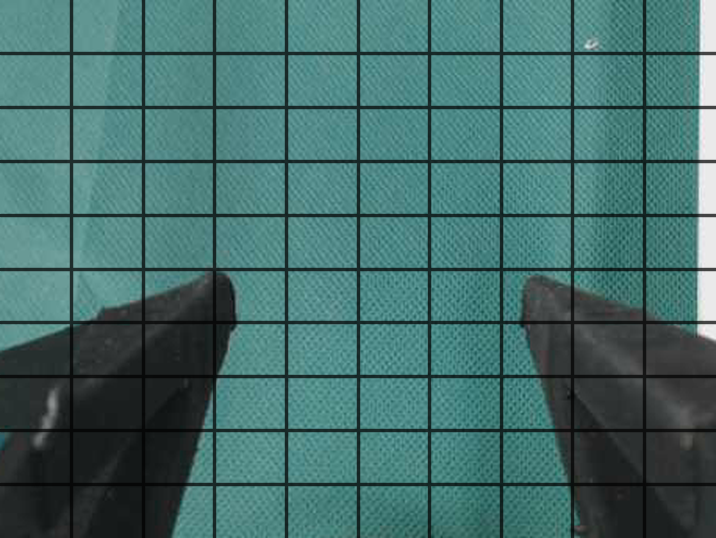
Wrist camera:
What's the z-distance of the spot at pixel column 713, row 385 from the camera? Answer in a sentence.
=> Relative to the camera, the spot at pixel column 713, row 385 sits at a depth of 10.1 centimeters.
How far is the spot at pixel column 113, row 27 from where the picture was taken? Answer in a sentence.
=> The distance between the lens and the spot at pixel column 113, row 27 is 25.6 centimeters.
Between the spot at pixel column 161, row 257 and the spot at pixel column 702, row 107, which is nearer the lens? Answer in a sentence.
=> Comparing how far the spot at pixel column 702, row 107 and the spot at pixel column 161, row 257 are from the camera, the nearer is the spot at pixel column 702, row 107.
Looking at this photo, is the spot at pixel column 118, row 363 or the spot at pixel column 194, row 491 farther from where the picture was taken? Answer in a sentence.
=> Depth comparison of the spot at pixel column 118, row 363 and the spot at pixel column 194, row 491: the farther is the spot at pixel column 194, row 491.
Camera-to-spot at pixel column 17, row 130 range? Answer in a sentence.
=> The range from the camera to the spot at pixel column 17, row 130 is 25.1 centimeters.
